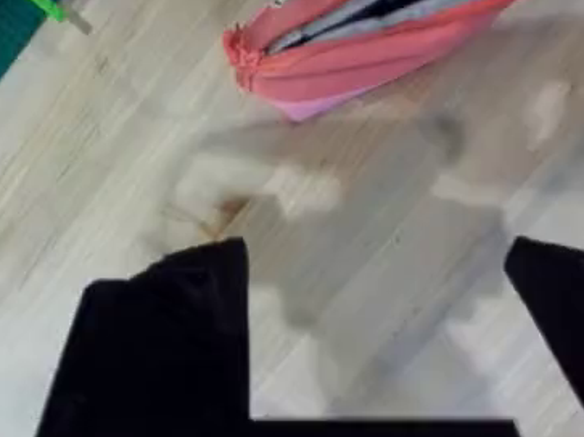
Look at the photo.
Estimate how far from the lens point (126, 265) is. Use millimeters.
421
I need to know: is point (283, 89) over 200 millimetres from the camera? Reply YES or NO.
YES
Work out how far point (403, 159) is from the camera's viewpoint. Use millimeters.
411
